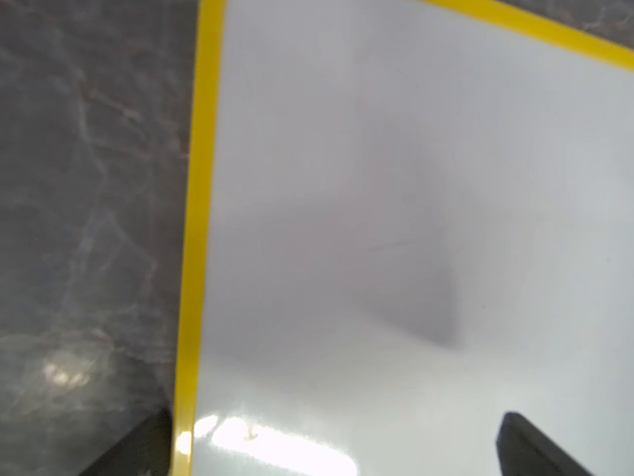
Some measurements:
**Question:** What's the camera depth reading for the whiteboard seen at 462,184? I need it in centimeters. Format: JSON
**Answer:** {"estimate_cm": 10.4}

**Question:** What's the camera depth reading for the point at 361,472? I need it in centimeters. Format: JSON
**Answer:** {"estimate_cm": 11.4}

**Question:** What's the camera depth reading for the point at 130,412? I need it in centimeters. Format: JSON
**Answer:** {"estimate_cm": 9.3}

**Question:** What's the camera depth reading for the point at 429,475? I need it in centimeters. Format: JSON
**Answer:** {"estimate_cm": 12.2}

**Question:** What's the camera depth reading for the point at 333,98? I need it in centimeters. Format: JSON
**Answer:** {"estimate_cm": 9.1}

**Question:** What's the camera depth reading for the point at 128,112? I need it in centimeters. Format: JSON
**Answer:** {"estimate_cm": 8.3}

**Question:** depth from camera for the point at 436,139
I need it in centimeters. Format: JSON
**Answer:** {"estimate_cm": 10.0}

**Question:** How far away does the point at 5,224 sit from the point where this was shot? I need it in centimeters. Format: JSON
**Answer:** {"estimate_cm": 8.0}

